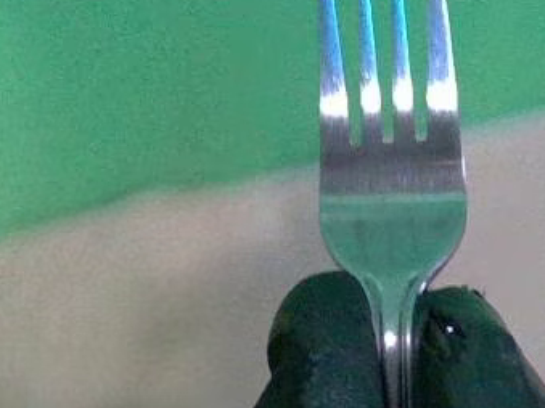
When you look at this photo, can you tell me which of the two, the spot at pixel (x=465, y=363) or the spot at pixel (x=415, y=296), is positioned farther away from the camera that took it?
the spot at pixel (x=415, y=296)
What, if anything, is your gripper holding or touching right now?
My gripper is holding a metal fork by its handle.
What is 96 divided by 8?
12
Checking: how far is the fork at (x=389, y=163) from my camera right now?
~11.1 centimetres
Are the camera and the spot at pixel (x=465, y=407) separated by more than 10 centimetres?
no
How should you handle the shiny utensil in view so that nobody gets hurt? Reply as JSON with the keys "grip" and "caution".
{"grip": "hold it firmly by the handle", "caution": "keep the pointed tines away from people"}
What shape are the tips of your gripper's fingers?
The fingertips are rounded.
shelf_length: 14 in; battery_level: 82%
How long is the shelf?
14 in
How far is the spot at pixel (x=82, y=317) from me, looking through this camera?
~23.2 centimetres
